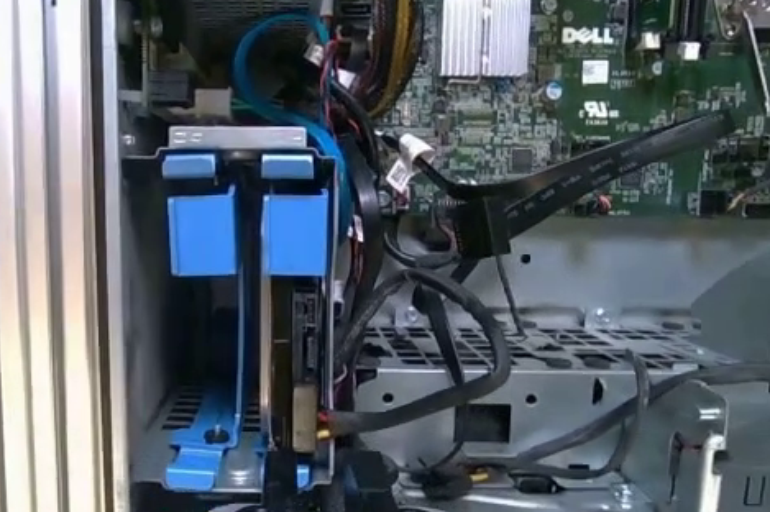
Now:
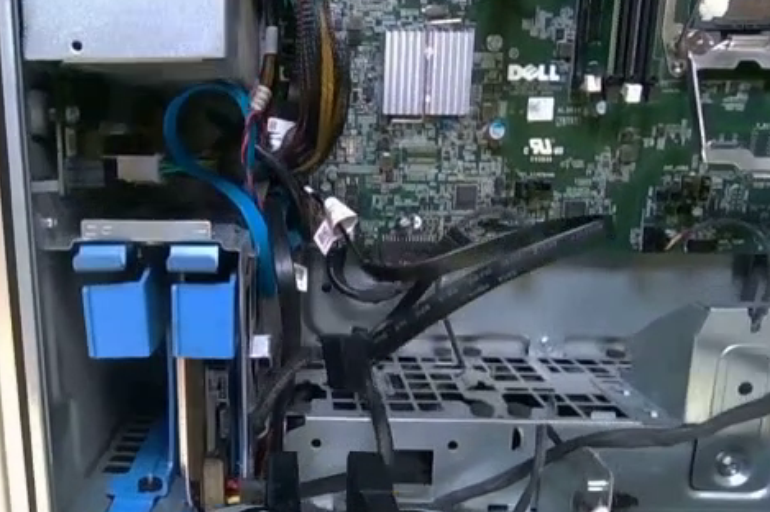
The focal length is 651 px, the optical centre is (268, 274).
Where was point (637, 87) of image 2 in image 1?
[695, 45]
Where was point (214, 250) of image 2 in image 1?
[309, 157]
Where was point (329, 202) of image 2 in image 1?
[404, 139]
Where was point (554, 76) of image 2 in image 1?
[607, 39]
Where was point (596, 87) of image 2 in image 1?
[655, 44]
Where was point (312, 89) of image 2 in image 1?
[386, 27]
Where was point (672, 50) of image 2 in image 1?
[724, 12]
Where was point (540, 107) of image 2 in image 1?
[595, 70]
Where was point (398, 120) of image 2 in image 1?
[454, 81]
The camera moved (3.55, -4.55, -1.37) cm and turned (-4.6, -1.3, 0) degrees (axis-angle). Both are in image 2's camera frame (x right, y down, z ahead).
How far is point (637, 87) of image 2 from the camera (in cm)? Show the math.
In image 1: (695, 45)
Lens distortion: small
With the camera's turn undone = (695, 45) rotated by (4.6, 1.3, 0) degrees = (731, -20)
Shift in y = -20 − 87 = -107 px
Pixels from centre = -20 − 274 = -294 px
Depth = (focal length × move down − pixels from centre × move ahead) ÷ shift = (651 × (-4.55) − (-294) × (-1.37)) ÷ (-107) = (-2962.05 − 402.78) ÷ (-107) = -3364.83 ÷ (-107) = 31.4 cm
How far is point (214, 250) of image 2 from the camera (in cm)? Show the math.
In image 1: (309, 157)
Lens distortion: small
With the camera's turn undone = (309, 157) rotated by (4.6, 1.3, 0) degrees = (325, 102)
Shift in y = 102 − 250 = -148 px
Pixels from centre = 102 − 274 = -172 px
Depth = (focal length × move down − pixels from centre × move ahead) ÷ shift = (651 × (-4.55) − (-172) × (-1.37)) ÷ (-148) = (-2962.05 − 235.64) ÷ (-148) = -3197.69 ÷ (-148) = 21.6 cm
